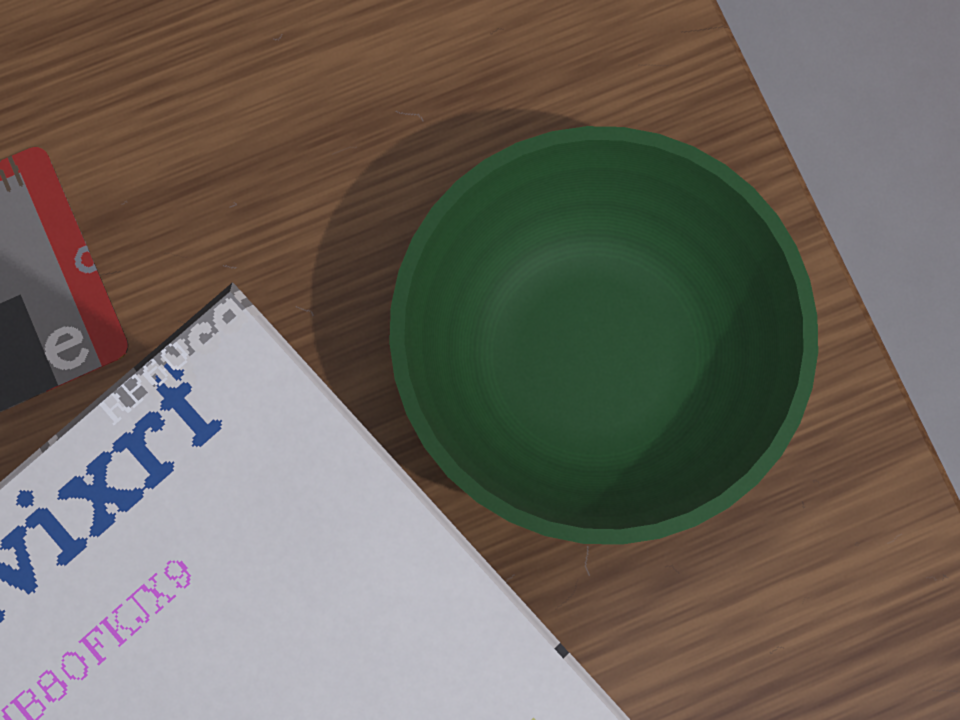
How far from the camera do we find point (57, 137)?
0.332 m

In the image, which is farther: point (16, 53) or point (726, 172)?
point (16, 53)

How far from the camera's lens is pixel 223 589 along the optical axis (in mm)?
130

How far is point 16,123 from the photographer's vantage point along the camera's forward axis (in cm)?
33.2

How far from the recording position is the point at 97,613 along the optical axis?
5.10 inches

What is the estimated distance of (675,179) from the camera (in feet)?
1.006

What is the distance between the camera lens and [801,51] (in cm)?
124.8

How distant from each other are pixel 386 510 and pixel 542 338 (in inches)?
7.44

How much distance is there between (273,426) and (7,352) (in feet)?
0.679

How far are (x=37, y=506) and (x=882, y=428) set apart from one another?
22.6cm

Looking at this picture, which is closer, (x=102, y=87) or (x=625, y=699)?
(x=625, y=699)

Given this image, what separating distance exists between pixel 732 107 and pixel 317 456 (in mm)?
223

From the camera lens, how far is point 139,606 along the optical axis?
13.0 centimetres

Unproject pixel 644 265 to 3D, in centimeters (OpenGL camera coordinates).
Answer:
(3.6, 2.1, -32.1)

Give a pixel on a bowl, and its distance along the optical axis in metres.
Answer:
(604, 335), 0.318 metres

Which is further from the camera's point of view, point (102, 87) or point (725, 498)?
point (102, 87)

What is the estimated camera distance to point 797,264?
0.295 metres

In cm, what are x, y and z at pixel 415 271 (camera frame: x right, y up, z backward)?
(-1.3, 1.8, -29.6)
